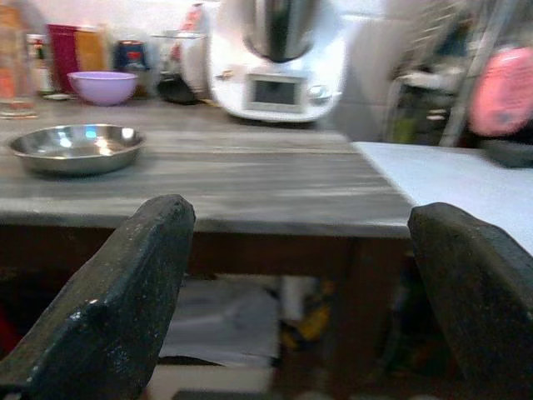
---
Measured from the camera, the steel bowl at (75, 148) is eighteen inches away.
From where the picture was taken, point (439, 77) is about twenty-eight inches away.
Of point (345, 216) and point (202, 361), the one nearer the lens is point (345, 216).
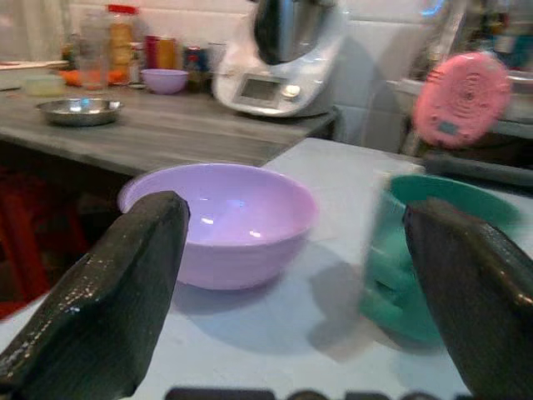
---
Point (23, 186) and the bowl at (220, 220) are thirty-five inches apart.
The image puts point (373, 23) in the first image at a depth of thirty-six inches.
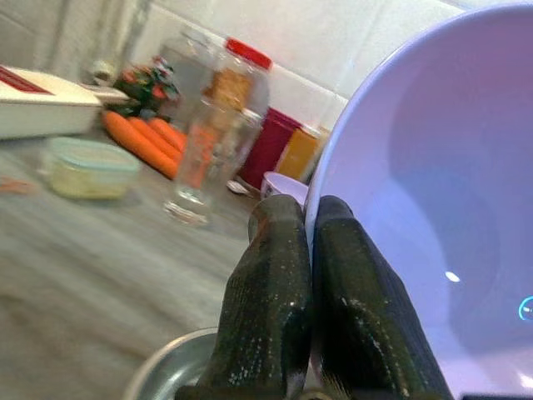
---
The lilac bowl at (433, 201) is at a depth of five inches.
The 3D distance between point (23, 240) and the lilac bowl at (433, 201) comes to eleven inches.
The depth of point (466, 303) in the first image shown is three inches.
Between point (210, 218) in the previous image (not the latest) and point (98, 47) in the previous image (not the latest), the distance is thirty-six inches.
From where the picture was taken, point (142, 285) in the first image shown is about three inches away.
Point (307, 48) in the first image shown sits twenty-eight inches from the camera.
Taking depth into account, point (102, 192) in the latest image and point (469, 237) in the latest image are fourteen inches apart.
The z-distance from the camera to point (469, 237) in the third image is five inches.
